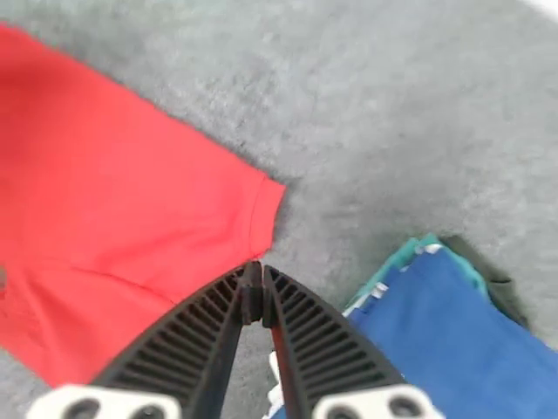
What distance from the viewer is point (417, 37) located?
346 millimetres

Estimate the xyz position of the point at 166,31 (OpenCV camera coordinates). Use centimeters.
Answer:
(-9.3, -13.6, 30.2)

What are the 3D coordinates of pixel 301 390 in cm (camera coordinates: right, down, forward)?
(0.3, 3.7, 8.1)

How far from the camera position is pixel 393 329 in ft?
0.887

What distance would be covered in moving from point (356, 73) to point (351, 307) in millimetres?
193

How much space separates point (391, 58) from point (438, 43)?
0.159 ft

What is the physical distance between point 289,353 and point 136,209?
0.765 ft

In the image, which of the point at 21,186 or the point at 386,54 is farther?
the point at 386,54

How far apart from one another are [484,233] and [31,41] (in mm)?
394

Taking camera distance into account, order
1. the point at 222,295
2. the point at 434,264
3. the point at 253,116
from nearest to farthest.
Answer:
the point at 222,295 → the point at 434,264 → the point at 253,116

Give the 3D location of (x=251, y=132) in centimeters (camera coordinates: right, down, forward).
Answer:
(-2.9, -6.2, 31.4)

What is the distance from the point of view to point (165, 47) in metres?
0.302

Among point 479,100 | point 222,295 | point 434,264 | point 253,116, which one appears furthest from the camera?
point 479,100

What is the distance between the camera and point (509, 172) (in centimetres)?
36.2

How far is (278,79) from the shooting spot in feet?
1.048

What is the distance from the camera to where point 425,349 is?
0.275 m

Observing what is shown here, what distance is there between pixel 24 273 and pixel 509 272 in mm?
395

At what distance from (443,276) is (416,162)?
0.366 feet

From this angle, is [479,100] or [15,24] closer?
[15,24]

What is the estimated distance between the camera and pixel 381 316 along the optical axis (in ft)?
0.878

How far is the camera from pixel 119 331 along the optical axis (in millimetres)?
288

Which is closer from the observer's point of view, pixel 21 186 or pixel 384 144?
pixel 21 186

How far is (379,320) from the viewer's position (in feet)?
0.878
